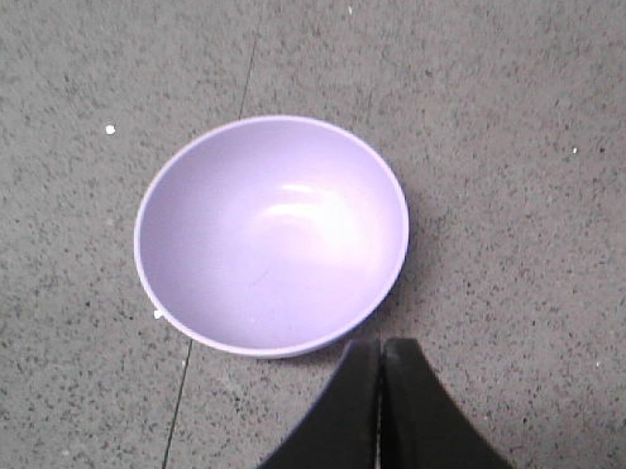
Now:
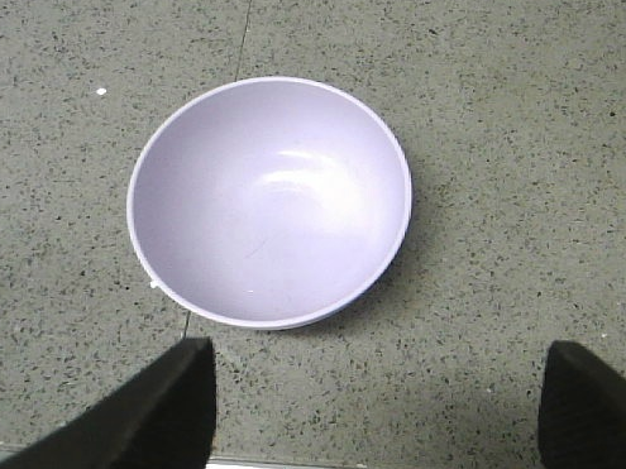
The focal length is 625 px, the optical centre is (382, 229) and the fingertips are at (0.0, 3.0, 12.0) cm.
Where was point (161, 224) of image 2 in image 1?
[166, 255]
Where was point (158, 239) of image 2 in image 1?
[163, 270]
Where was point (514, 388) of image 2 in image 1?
[510, 416]
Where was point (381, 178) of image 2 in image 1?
[379, 211]
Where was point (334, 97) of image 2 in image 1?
[334, 135]
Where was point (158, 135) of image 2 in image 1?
[165, 172]
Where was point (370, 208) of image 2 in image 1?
[369, 240]
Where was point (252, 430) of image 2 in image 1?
[252, 457]
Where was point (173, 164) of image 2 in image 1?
[178, 198]
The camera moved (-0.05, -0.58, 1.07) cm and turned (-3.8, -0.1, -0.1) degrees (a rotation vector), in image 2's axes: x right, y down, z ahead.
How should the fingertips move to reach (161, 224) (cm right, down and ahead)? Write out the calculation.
In image 1: (166, 255)
Lens distortion: small
Corrected for the turn = (166, 255) rotated by (3.8, 0.1, 0.1) degrees = (167, 213)
Disparity in y = 213 - 224 = -11 px
Pixels from centre = 213 - 229 = -16 px
Depth = (focal length * move down - pixels from centre * move ahead) / disparity = (625 * (-0.58) - (-16) * 1.07) / (-11) = (-362.5 - (-17.12)) / (-11) = -345.38 / (-11) = 31.4 cm
Right of the camera = (x - centre x) * depth / focal length = (161 - 382) * 31.4 / 625 = -11.1 cm
Down from the camera = (y - centre y) * depth / focal length = (224 - 229) * 31.4 / 625 = -0.3 cm
From the fingertips = (right, down, depth) - fingertips = (-11.1, -0.3, 31.4) - (0.0, 3.0, 12.0) = (-11.1, -3.3, 19.4) cm
Between the fingers? no
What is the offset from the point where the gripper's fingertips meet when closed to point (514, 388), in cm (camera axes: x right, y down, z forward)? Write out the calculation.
In image 1: (510, 416)
Lens distortion: small
Corrected for the turn = (510, 416) rotated by (3.8, 0.1, 0.1) degrees = (509, 372)
Disparity in y = 372 - 388 = -16 px
Pixels from centre = 372 - 229 = 143 px
Depth = (focal length * move down - pixels from centre * move ahead) / disparity = (625 * (-0.58) - 143 * 1.07) / (-16) = (-362.5 - 153.01) / (-16) = -515.51 / (-16) = 32.2 cm
Right of the camera = (x - centre x) * depth / focal length = (514 - 382) * 32.2 / 625 = 6.8 cm
Down from the camera = (y - centre y) * depth / focal length = (388 - 229) * 32.2 / 625 = 8.2 cm
From the fingertips = (right, down, depth) - fingertips = (6.8, 8.2, 32.2) - (0.0, 3.0, 12.0) = (6.8, 5.2, 20.2) cm
Between the fingers? no
